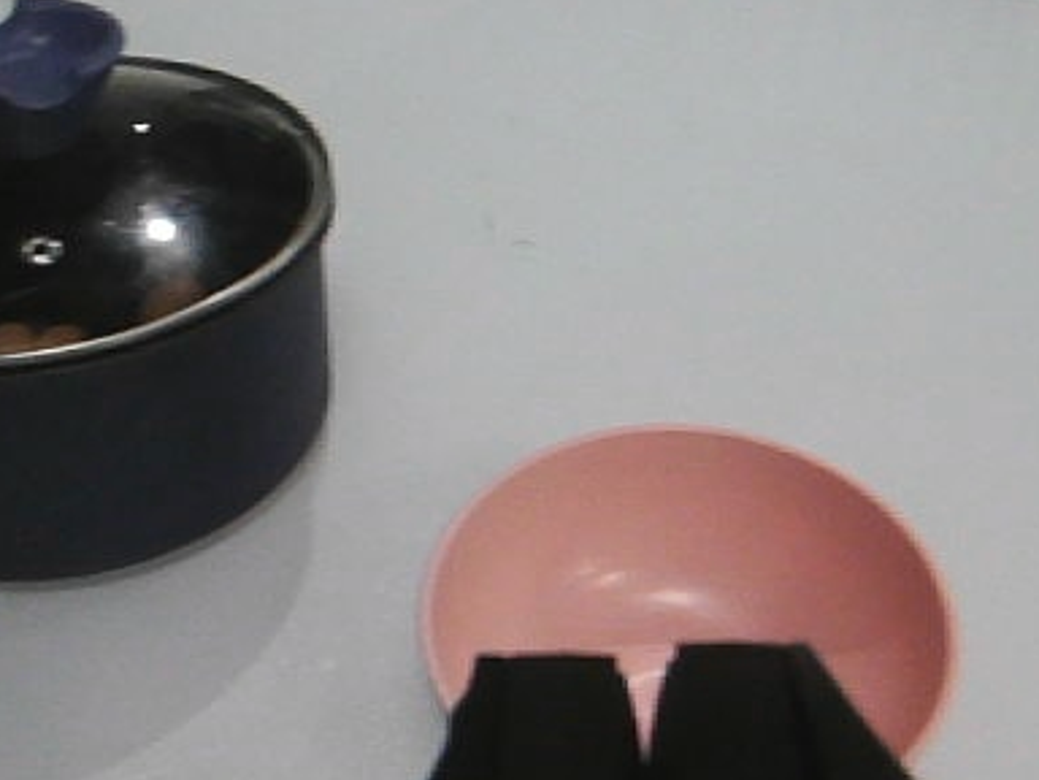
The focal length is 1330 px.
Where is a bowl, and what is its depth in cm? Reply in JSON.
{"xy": [637, 543], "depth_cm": 40.0}
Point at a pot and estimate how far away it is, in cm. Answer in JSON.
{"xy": [41, 318], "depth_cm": 44.2}
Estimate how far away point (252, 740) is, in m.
0.366
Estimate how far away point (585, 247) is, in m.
0.567
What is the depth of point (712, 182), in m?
0.617
